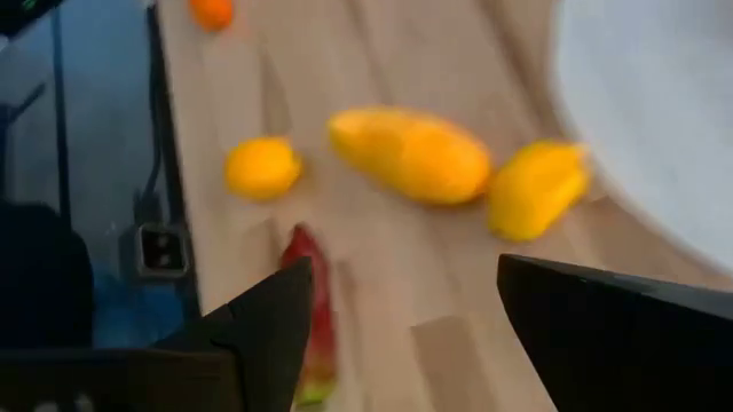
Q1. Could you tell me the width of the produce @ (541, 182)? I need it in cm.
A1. 4.2

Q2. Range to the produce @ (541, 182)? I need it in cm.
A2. 21.5

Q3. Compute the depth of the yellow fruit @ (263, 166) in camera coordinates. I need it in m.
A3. 0.291

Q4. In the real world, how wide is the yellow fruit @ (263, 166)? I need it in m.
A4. 0.062

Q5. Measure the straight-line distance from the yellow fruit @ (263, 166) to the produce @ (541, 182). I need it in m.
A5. 0.199

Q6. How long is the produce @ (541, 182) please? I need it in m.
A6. 0.072

